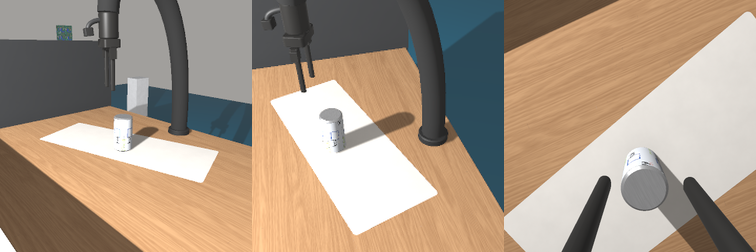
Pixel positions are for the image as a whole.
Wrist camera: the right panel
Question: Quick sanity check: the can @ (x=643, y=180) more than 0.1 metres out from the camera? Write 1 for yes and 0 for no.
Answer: 1

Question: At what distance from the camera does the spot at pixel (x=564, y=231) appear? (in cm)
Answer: The camera is 41.0 centimetres from the spot at pixel (x=564, y=231).

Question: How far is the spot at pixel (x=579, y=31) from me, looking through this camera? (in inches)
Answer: It's roughly 14.4 inches from the lens.

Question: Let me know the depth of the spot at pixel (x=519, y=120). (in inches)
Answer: Looks like 15.2 inches.

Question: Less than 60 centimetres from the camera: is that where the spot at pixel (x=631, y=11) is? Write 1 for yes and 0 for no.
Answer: 1

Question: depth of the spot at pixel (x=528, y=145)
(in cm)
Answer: About 39.2 centimetres.

